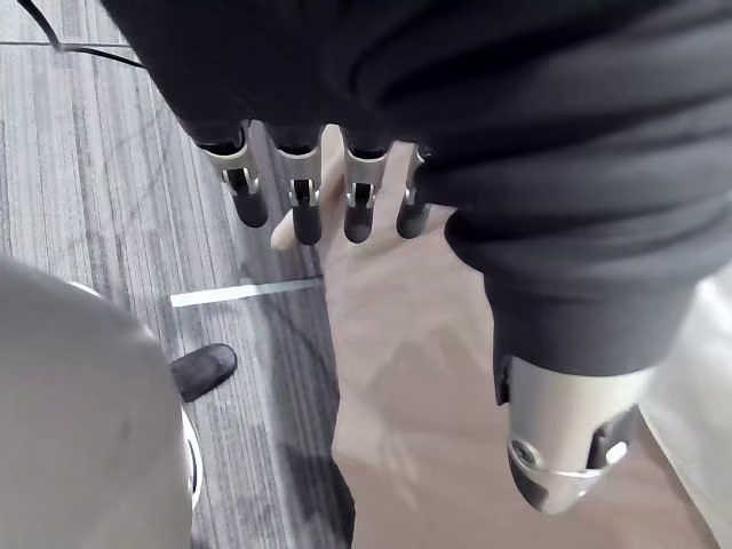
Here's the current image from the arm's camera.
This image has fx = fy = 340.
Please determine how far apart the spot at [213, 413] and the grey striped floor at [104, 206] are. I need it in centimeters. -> 37.9 centimeters
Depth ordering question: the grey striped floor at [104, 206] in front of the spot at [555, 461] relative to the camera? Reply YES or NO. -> NO
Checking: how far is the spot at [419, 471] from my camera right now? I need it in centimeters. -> 29.6 centimeters
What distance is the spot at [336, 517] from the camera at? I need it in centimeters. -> 58.1 centimeters
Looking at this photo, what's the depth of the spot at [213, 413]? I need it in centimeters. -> 55.5 centimeters
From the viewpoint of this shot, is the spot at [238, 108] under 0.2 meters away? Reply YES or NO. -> YES
